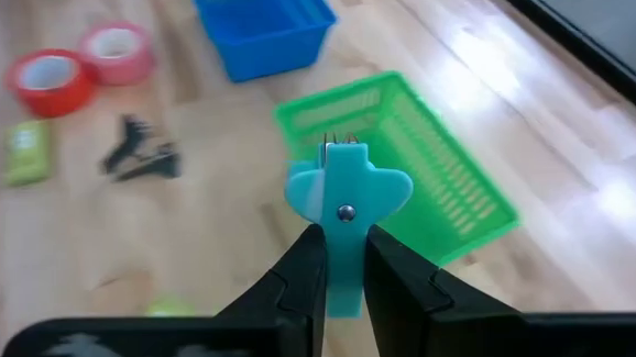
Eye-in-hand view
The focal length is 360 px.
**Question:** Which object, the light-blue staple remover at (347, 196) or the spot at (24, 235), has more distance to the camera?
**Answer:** The spot at (24, 235).

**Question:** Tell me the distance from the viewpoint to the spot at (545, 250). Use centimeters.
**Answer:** 28.4 cm.

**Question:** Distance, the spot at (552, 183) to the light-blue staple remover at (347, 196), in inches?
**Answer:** 11.9 in.

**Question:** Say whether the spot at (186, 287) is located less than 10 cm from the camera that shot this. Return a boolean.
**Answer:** False

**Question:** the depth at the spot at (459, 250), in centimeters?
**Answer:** 21.8 cm.

